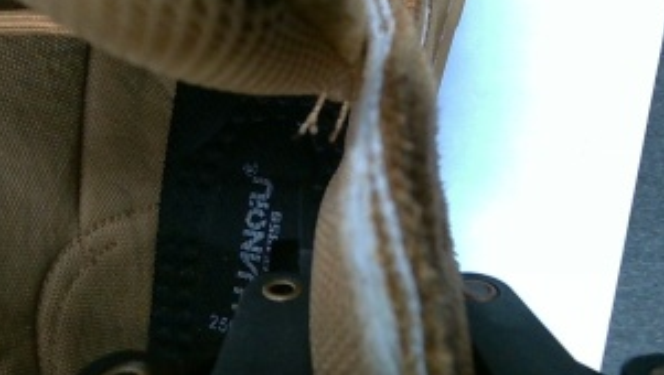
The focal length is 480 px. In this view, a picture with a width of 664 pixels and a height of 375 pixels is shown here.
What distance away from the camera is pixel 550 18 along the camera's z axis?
0.743 feet

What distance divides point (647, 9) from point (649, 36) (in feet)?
0.040

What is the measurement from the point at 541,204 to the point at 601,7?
0.094 metres

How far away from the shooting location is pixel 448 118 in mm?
236

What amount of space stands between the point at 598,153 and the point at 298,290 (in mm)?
203

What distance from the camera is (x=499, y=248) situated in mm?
239

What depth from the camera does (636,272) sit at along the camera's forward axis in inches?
35.99

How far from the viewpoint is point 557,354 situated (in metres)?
0.066

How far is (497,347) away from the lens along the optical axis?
0.218 feet

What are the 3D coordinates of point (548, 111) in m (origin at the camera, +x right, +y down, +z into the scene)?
(0.102, -0.036, 0.230)

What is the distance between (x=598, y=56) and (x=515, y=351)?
0.207 metres

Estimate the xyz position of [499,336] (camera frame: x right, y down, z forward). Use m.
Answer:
(0.023, 0.021, 0.069)

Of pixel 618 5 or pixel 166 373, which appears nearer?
pixel 166 373

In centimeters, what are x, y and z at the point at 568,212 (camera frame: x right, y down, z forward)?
(11.3, 1.2, 23.5)

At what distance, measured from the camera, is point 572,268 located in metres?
0.237

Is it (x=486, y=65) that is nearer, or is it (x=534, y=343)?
(x=534, y=343)

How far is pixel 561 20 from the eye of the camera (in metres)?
0.226

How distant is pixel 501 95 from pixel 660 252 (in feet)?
2.848

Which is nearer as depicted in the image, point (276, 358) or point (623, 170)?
point (276, 358)

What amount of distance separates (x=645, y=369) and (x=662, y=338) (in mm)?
1075

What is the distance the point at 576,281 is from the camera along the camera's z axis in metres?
0.237
